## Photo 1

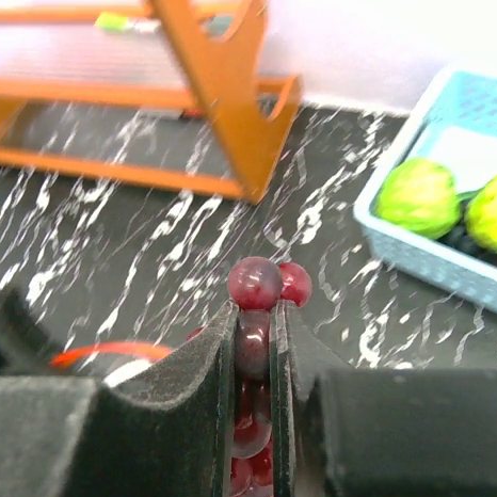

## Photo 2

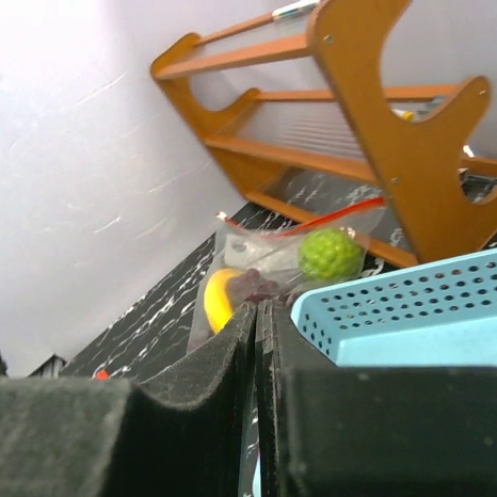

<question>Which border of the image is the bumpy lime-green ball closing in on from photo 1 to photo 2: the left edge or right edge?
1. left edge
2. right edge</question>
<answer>1.</answer>
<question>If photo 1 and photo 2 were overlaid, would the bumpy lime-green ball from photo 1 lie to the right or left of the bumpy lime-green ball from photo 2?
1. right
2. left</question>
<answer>1.</answer>
